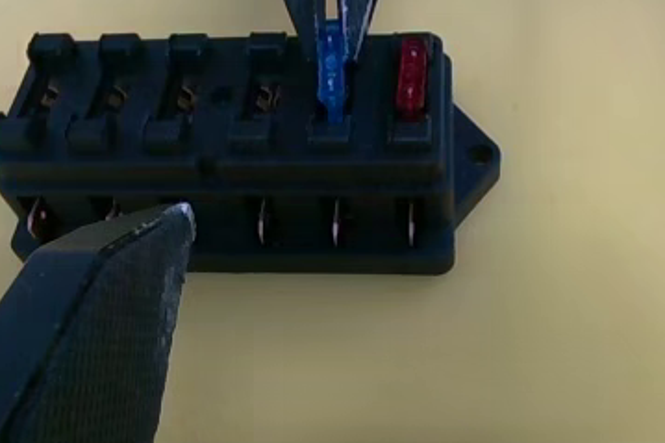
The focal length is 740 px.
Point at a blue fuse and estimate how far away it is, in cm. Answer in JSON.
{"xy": [332, 43], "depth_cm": 14.8}
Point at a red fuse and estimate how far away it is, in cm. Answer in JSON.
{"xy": [415, 62], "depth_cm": 14.7}
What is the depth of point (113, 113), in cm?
15.6
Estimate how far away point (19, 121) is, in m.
0.15
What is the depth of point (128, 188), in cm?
15.2
